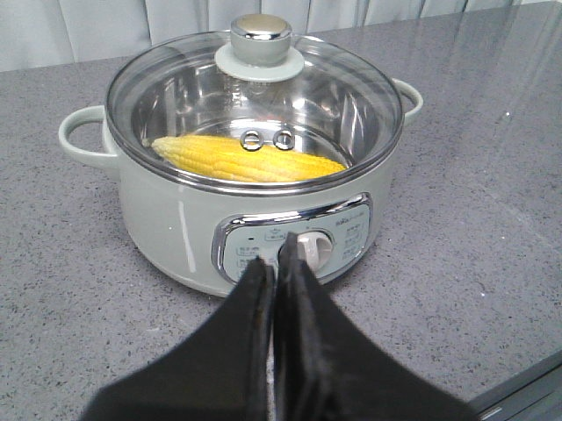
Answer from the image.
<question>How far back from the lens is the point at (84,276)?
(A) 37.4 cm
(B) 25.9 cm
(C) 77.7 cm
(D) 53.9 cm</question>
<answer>(A)</answer>
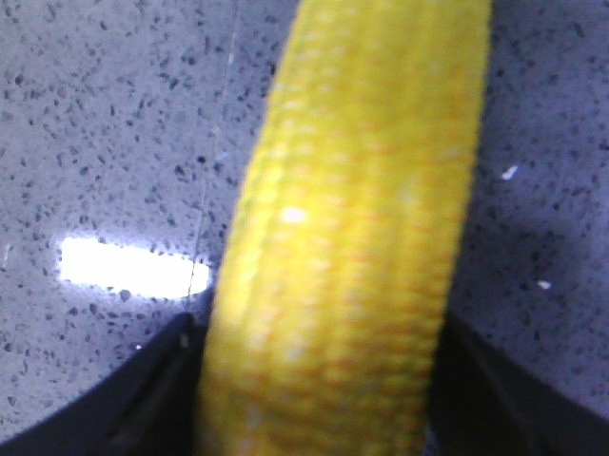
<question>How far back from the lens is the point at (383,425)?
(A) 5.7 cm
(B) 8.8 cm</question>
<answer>(B)</answer>
